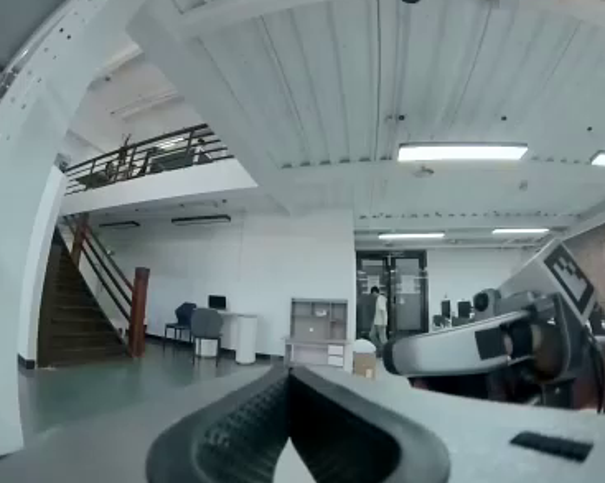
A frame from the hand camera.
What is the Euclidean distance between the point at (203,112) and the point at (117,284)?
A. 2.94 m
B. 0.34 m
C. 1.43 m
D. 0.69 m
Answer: A
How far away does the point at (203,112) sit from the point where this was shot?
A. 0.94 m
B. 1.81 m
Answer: B
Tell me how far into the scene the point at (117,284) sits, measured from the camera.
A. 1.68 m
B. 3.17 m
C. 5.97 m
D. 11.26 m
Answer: B
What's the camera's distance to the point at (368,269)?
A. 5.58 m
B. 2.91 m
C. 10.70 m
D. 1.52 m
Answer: A
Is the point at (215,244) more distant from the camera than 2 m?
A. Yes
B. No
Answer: A
